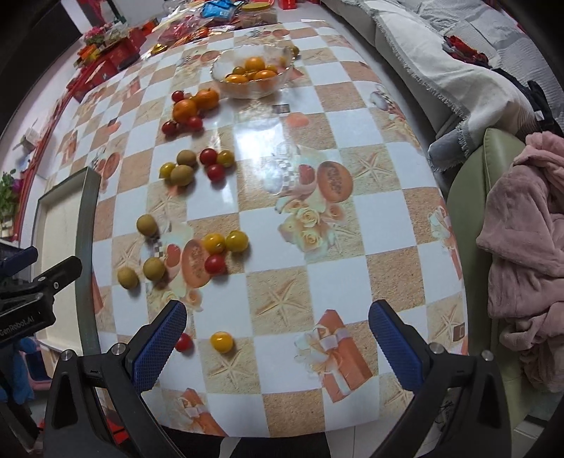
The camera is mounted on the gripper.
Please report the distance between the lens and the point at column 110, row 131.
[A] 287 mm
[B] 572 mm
[A]
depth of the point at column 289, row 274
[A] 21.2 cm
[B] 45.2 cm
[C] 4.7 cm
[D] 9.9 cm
[A]
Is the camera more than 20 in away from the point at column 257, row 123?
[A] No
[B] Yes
[A]
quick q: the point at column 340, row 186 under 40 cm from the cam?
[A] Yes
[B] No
[A]
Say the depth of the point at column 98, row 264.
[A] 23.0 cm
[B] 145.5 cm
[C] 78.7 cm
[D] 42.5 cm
[A]
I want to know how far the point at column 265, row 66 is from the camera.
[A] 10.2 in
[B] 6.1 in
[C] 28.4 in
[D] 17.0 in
[A]
